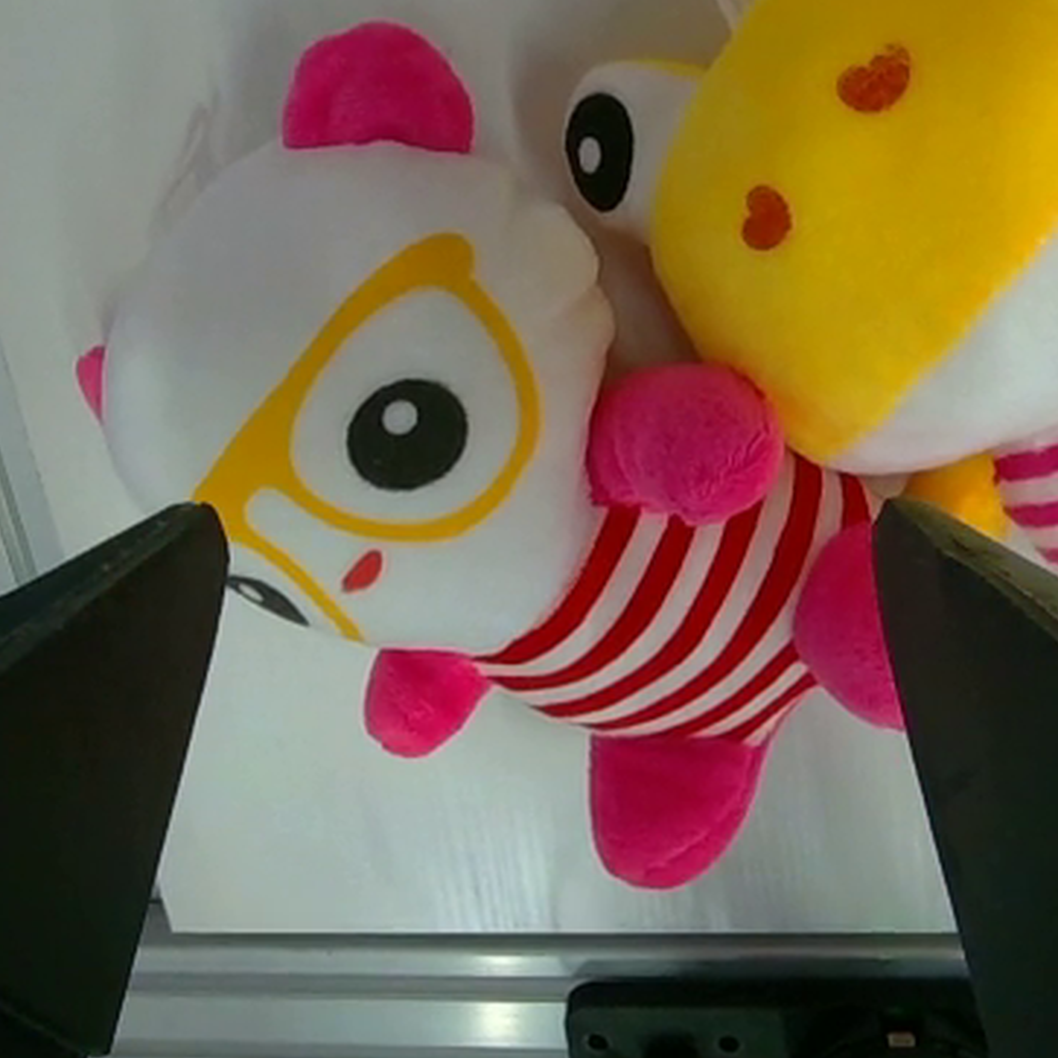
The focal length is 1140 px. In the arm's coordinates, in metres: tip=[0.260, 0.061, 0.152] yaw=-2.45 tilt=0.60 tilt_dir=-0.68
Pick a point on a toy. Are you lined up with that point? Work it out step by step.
Toy: at (351, 357)
Where the gripper would land, going straight down: (601, 377)
Offset right in the picture: about -0.041 m
Offset up in the picture: about 0.010 m
Picture right, in the arm's axes = (cos(yaw), sin(yaw)) = (cos(-2.45), sin(-2.45)) = (-0.770, -0.638)
Picture up, in the arm's axes = (-sin(yaw), cos(yaw)) = (0.638, -0.770)
Move = offset right * picture right + offset up * picture up = -0.041 * (-0.770, -0.638) + 0.010 * (0.638, -0.770) = (0.038, 0.018) m
Goal = tip + move = (0.260, 0.061) + (0.038, 0.018) = (0.298, 0.079) m
Length of the move = sqrt(0.038^2 + 0.018^2) = 0.042 m
Lined up (within 0.02 m)? 0.042 >= 0.02, so no
